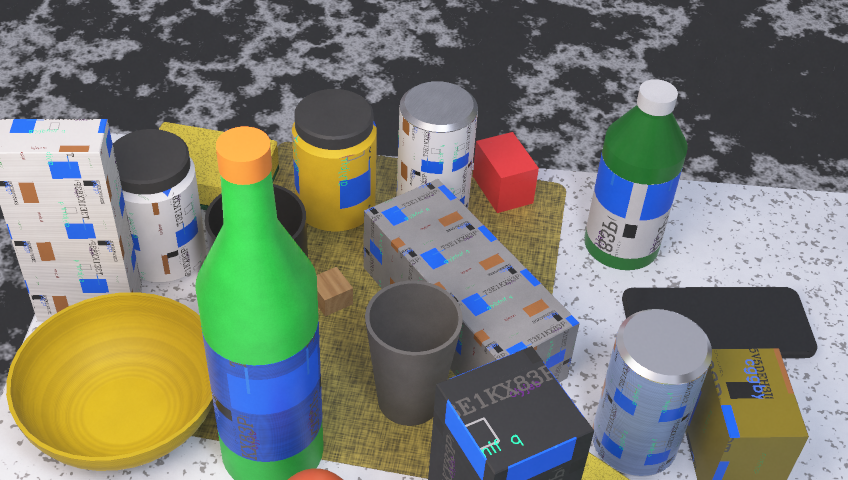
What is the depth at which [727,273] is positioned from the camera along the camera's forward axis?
0.982 m

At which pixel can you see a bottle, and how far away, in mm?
(637, 181), 905 mm

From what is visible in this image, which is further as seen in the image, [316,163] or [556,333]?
[316,163]

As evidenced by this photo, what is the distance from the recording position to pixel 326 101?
0.946 meters

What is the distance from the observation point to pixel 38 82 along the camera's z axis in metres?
2.519

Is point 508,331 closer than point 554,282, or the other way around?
point 508,331

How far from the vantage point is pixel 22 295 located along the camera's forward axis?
2.081m

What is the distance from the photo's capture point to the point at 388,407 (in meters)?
0.844

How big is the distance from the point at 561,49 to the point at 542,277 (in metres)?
1.807

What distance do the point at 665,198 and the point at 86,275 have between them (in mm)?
472

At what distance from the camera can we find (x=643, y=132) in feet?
2.913

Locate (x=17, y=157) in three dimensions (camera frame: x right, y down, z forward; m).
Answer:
(-0.286, -0.058, 0.784)

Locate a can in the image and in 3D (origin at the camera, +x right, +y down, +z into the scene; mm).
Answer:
[650, 391], at (154, 103, 756)

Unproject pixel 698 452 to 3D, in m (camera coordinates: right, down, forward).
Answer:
(0.204, 0.158, 0.829)

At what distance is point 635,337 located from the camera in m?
0.769

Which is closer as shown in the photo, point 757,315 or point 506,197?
point 757,315

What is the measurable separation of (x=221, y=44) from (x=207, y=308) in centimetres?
205.9

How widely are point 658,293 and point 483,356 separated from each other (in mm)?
200

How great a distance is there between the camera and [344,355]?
0.900m
